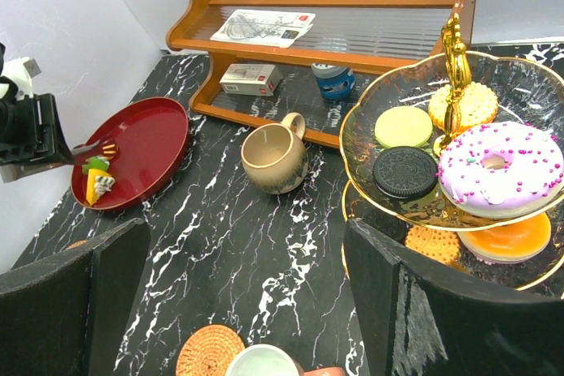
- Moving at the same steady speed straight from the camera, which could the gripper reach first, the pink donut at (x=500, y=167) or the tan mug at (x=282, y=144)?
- the pink donut
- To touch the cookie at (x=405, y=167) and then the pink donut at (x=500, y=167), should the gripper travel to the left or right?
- right
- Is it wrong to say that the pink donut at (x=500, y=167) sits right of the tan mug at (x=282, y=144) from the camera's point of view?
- no
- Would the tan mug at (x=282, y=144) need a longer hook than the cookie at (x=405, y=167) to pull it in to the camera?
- yes
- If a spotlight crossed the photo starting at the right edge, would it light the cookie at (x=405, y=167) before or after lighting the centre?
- before
